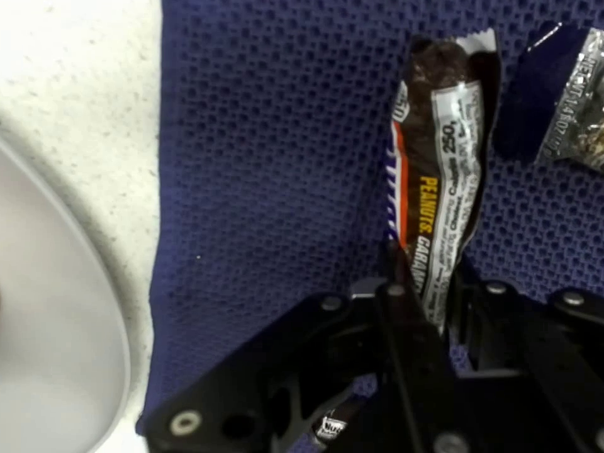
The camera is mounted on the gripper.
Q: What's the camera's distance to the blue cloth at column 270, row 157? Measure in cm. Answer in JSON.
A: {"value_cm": 17.6}
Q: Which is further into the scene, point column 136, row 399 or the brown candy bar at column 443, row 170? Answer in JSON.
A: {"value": "point column 136, row 399"}
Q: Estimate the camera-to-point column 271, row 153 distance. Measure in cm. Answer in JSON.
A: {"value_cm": 17.4}
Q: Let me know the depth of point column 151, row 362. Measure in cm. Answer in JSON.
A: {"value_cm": 23.7}
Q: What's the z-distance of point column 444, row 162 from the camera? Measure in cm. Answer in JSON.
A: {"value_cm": 12.9}
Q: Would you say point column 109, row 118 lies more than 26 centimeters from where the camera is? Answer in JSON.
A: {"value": false}
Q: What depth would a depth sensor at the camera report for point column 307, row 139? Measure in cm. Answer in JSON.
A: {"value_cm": 17.1}
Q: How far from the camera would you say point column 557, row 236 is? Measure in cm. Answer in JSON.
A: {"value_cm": 17.7}
